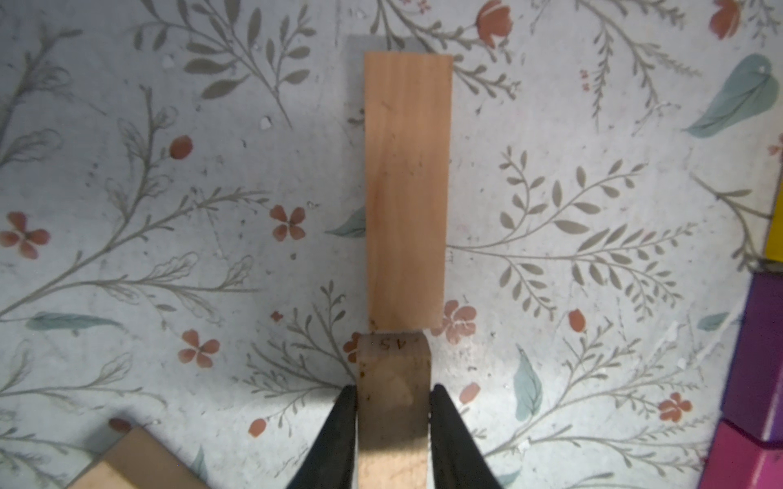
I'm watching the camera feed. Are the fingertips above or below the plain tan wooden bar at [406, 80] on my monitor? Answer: below
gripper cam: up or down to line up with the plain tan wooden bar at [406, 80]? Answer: up
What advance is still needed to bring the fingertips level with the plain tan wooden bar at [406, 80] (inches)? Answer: 0.9in
